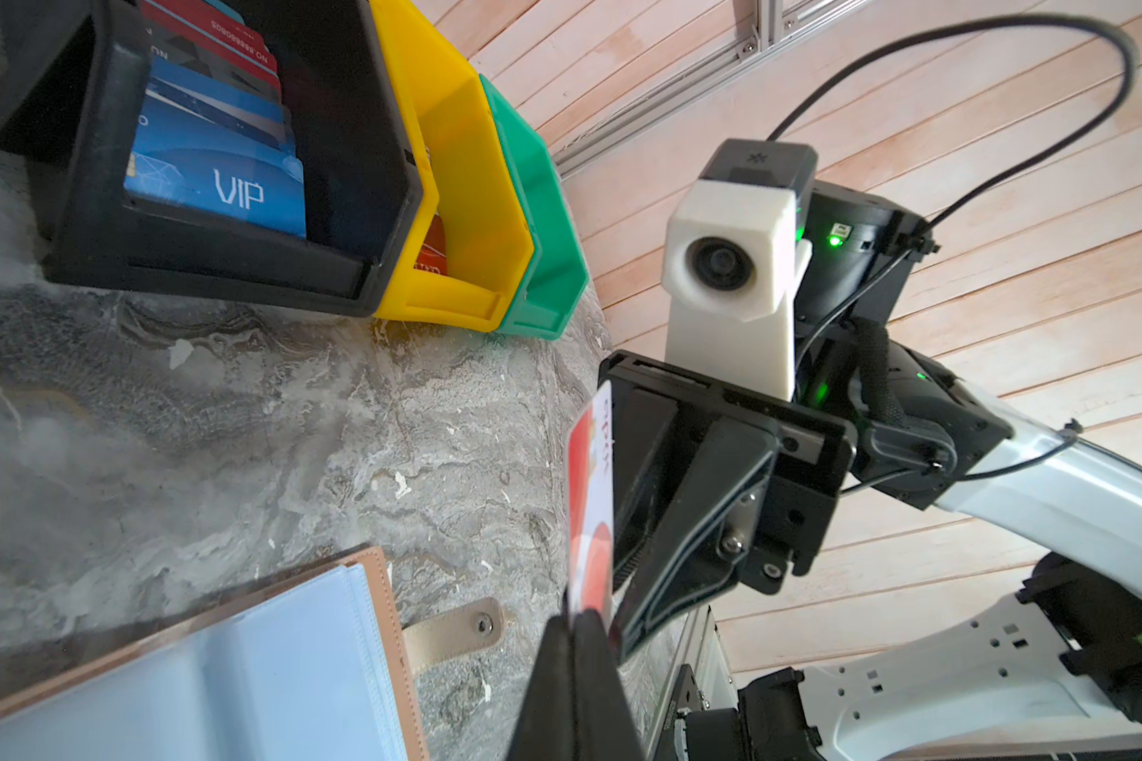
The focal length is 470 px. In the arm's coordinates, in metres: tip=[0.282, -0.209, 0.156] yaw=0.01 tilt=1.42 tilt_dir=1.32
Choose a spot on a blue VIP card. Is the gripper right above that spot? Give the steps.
Blue VIP card: at (200, 165)
Where the gripper would land: (192, 729)
Offset right in the picture ≈ -0.100 m
Offset up in the picture ≈ 0.165 m
Picture right, in the arm's axes = (cos(yaw), sin(yaw)) = (cos(0.01), sin(0.01)) = (1.000, 0.010)
Picture up, in the arm's axes = (-sin(yaw), cos(yaw)) = (-0.010, 1.000)
Move = offset right * picture right + offset up * picture up = -0.100 * (1.000, 0.010) + 0.165 * (-0.010, 1.000) = (-0.102, 0.164) m
Target = tip + move = (0.282, -0.209) + (-0.102, 0.164) = (0.180, -0.045) m
Length of the move = sqrt((-0.102)^2 + 0.164^2) = 0.193 m
Lined up (within 0.02 m)? 0.193 >= 0.02, so no
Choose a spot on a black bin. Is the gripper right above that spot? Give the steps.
Black bin: at (57, 113)
Where the gripper would land: (192, 729)
Offset right in the picture ≈ -0.129 m
Offset up in the picture ≈ 0.121 m
Picture right, in the arm's axes = (cos(yaw), sin(yaw)) = (cos(0.01), sin(0.01)) = (1.000, 0.010)
Picture up, in the arm's axes = (-sin(yaw), cos(yaw)) = (-0.010, 1.000)
Move = offset right * picture right + offset up * picture up = -0.129 * (1.000, 0.010) + 0.121 * (-0.010, 1.000) = (-0.130, 0.120) m
Target = tip + move = (0.282, -0.209) + (-0.130, 0.120) = (0.152, -0.089) m
Length of the move = sqrt((-0.130)^2 + 0.120^2) = 0.177 m
Lined up (within 0.02 m)? 0.177 >= 0.02, so no
